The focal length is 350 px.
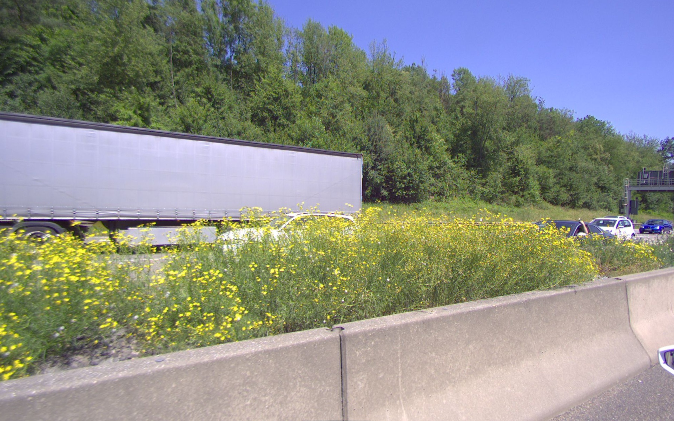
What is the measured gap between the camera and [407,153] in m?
36.5

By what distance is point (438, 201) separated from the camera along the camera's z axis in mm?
38924

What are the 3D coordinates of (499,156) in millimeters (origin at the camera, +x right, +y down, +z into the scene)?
(23058, -7772, 49809)

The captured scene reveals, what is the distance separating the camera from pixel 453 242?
306 centimetres

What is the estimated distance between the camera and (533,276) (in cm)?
311

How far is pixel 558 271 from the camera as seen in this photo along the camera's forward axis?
3211 millimetres

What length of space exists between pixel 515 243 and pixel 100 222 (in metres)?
11.8

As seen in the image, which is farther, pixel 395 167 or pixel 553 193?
pixel 553 193

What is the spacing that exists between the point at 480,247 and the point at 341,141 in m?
30.1

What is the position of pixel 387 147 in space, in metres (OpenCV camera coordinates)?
(4.88, -6.42, 35.48)

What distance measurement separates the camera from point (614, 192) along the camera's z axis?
231ft

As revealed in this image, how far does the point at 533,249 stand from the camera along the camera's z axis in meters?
3.29

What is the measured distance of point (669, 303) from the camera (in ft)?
13.9

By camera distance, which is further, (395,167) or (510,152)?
(510,152)

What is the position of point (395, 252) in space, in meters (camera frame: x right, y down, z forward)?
(0.46, 0.31, 2.84)

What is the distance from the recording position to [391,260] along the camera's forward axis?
2891 mm

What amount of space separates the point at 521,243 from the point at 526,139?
204ft

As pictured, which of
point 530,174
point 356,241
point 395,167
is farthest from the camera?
point 530,174

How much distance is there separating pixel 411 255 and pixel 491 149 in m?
53.6

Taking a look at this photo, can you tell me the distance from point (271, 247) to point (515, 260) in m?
2.18

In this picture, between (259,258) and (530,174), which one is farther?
(530,174)

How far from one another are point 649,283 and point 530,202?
180 ft

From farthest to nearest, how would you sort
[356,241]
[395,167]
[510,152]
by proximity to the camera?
[510,152], [395,167], [356,241]
